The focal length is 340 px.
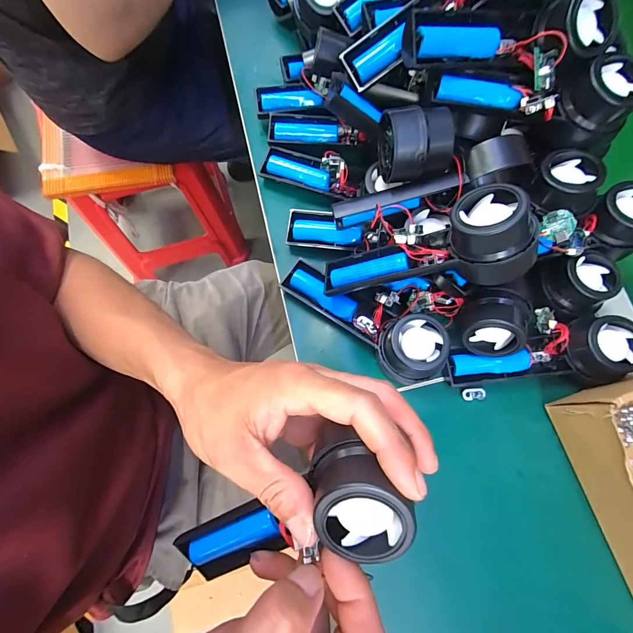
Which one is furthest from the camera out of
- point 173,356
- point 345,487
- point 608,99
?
point 608,99

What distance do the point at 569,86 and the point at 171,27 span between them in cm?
58.5

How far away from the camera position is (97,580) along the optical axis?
33.6 cm

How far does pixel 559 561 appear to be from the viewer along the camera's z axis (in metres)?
0.278

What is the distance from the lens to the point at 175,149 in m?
0.606

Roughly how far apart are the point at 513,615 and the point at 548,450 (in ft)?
0.439

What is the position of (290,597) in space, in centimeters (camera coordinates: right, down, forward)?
(-1.2, 12.7, 15.2)

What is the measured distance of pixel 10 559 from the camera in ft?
0.649

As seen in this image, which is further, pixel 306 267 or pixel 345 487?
pixel 306 267

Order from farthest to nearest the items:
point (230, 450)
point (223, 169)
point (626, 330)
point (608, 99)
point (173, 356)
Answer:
point (223, 169)
point (626, 330)
point (608, 99)
point (173, 356)
point (230, 450)

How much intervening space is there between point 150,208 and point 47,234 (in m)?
0.890

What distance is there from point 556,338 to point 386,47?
0.289 metres

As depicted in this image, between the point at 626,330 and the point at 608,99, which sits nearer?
the point at 608,99

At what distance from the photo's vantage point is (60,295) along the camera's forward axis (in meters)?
0.272

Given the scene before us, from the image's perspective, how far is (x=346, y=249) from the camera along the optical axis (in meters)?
0.326

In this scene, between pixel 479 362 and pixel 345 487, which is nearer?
pixel 345 487

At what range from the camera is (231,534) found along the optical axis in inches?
8.28

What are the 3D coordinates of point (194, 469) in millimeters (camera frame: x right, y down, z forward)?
(-142, 179, 392)

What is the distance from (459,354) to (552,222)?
0.427 feet

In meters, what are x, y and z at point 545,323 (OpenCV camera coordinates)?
(0.212, 0.007, 0.312)

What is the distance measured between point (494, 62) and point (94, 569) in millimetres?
588

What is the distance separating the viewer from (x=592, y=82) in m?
0.256

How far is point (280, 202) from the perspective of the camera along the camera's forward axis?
36.1 cm
